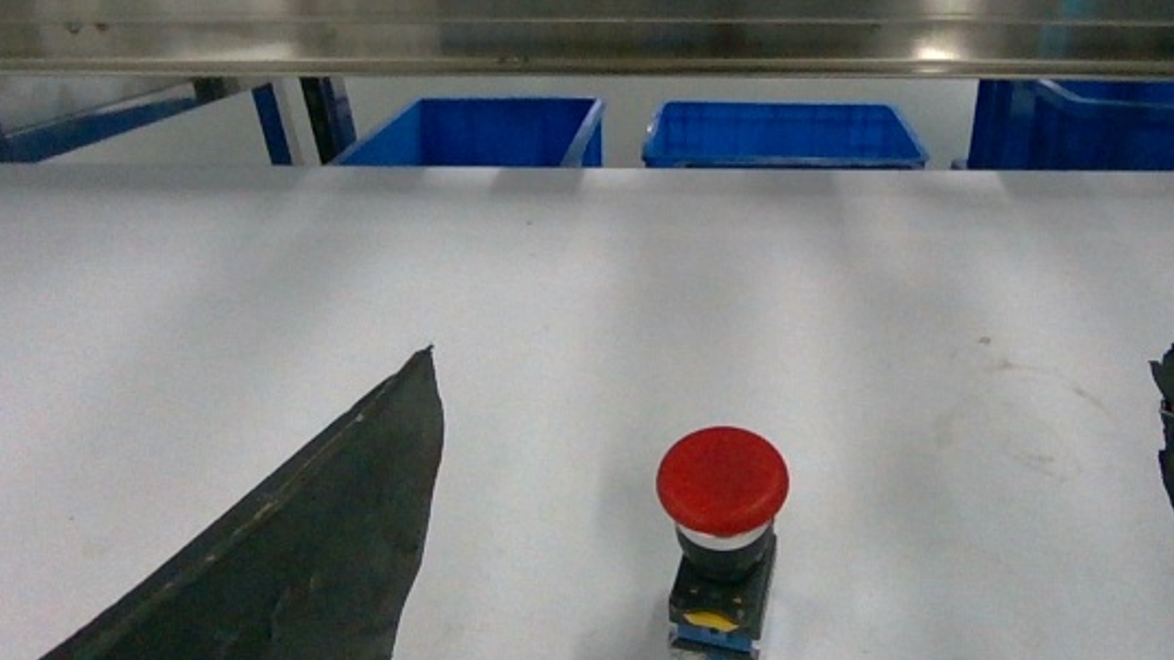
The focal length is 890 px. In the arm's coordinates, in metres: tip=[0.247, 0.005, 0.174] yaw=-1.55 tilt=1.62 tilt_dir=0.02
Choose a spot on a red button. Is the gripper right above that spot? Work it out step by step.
Red button: pixel (722, 540)
Going straight down, the gripper lands: below the image
Gap right in the image ≈ -0.007 m
Gap up in the image ≈ 0.100 m
Image right, in the arm's axes = (cos(yaw), sin(yaw)) = (cos(-1.55), sin(-1.55)) = (0.021, -1.000)
Image up, in the arm's axes = (-sin(yaw), cos(yaw)) = (1.000, 0.021)
Move = gap right * image right + gap up * image up = -0.007 * (0.021, -1.000) + 0.100 * (1.000, 0.021) = (0.100, 0.009) m
Target = tip + move = (0.247, 0.005) + (0.100, 0.009) = (0.347, 0.014) m
Length of the move = sqrt(0.100^2 + 0.009^2) = 0.100 m
Lined up (within 0.02 m)? 0.100 >= 0.02, so no
